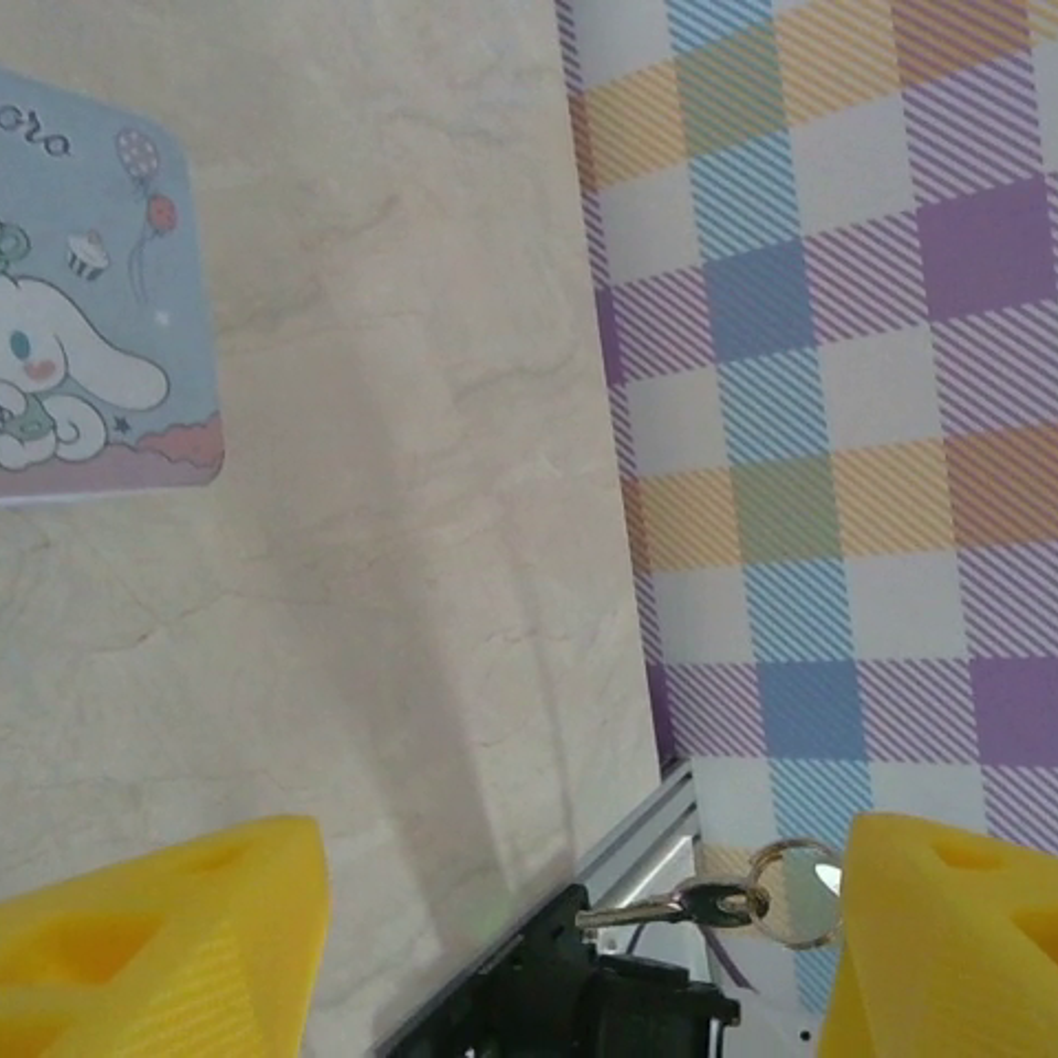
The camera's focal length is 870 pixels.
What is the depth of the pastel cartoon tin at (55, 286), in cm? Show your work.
Actual size: about 12.9 cm
Edges: (55, 89), (55, 497)
Apparent size = 497 - 89 = 408 px
Depth = focal length * actual size / apparent size = 870 * 12.9 / 408 = 27.5 cm
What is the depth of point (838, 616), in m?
0.73
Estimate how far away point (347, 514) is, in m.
0.46
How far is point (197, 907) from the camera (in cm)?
7.0
